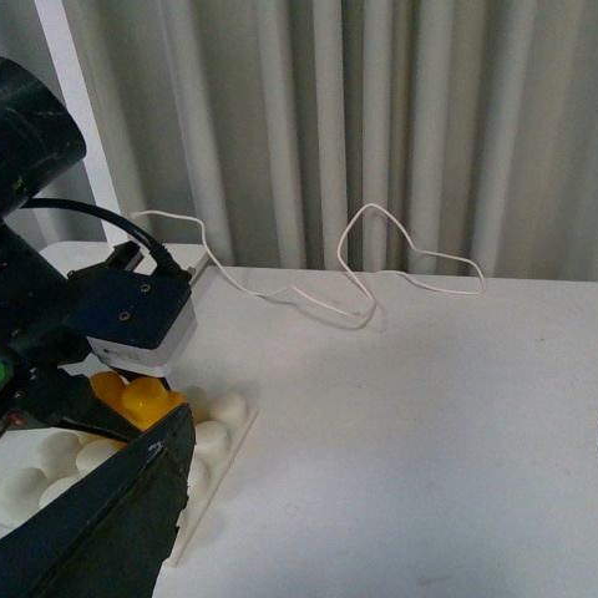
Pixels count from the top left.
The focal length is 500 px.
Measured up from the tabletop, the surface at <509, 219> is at six centimetres.
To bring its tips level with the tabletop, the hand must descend twenty centimetres.
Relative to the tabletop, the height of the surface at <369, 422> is zero centimetres.
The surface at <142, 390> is eight centimetres above the tabletop.
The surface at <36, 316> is fifteen centimetres above the tabletop.
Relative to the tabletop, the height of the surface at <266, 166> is ten centimetres.
